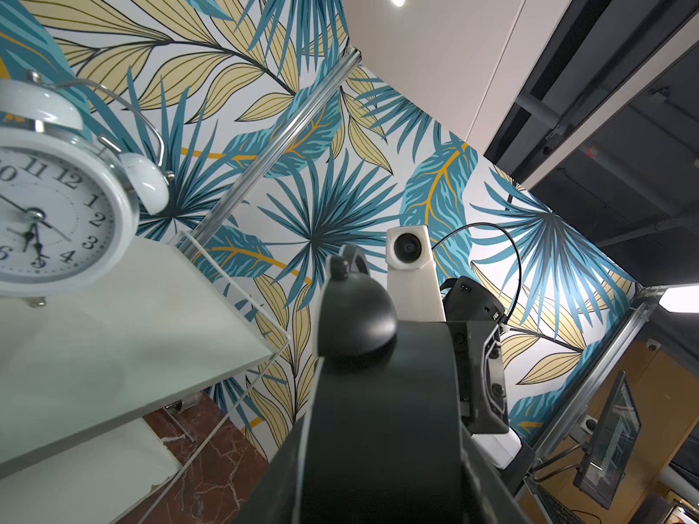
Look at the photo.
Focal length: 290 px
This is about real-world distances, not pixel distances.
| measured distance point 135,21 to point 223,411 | 76 centimetres |
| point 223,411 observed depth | 77 centimetres |
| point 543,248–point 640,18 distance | 204 centimetres |
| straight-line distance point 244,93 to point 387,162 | 39 centimetres |
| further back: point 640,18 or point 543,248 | Point 640,18 |
